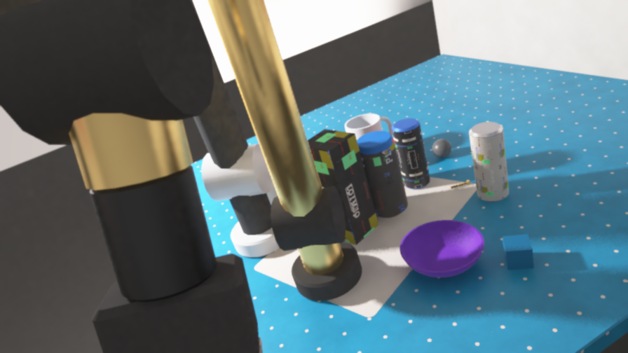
Point (257, 280) is at a depth of 31.3 inches.
Seen from the camera, the cube at pixel (518, 252) lies at a depth of 25.1 inches.
Of the ball at pixel (441, 148) and the jar at pixel (383, 173), the one in front from the camera's view is the jar.
Taking depth into account, the can at pixel (411, 153) and point (287, 88) are 14.1 inches apart.
The distance separating the cube at pixel (518, 252) and the jar at pixel (383, 173) is roughly 10.0 inches.
Comparing how far the can at pixel (411, 153) and point (86, 178) are from the camera, the farther is the can at pixel (411, 153).
